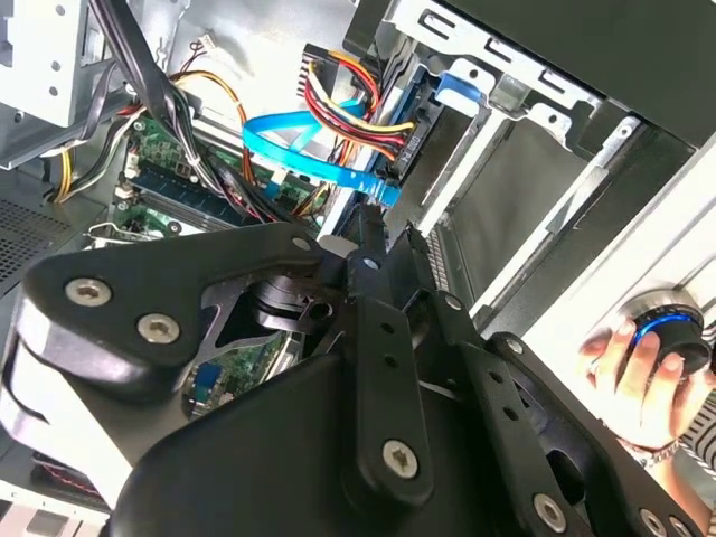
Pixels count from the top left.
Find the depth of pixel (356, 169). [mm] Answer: Roughly 196 millimeters from the viewpoint.
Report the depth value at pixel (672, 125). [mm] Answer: It's roughly 152 millimeters from the lens.
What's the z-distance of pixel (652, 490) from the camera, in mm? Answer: Roughly 85 millimeters from the viewpoint.
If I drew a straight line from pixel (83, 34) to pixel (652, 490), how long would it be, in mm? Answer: roughly 220 millimeters
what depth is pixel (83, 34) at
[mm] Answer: Around 163 millimeters.
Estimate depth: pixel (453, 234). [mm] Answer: Somewhere near 335 millimeters.
